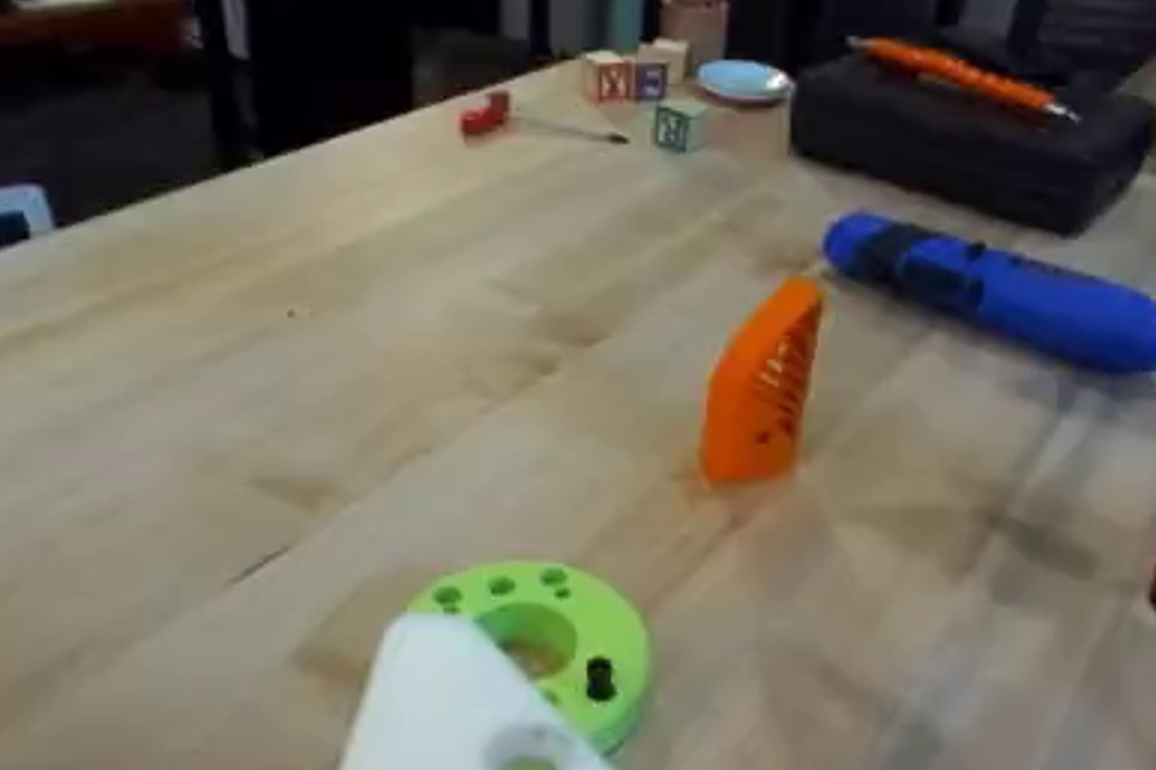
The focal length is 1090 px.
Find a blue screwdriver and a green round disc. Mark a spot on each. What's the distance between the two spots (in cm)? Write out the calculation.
Blue screwdriver: at (1010, 292), depth ≈ 60.1 cm
Green round disc: at (540, 636), depth ≈ 39.1 cm
Difference across the image ≈ 28.6 cm
Depth difference = 60.1 − 39.1 = 21.0 cm
Total distance = √(difference across the image² + depth difference²) = √(28.6² + 21.0²) = 35.5 cm
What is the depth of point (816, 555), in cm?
45.6
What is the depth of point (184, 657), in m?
0.38
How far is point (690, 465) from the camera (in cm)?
50.1
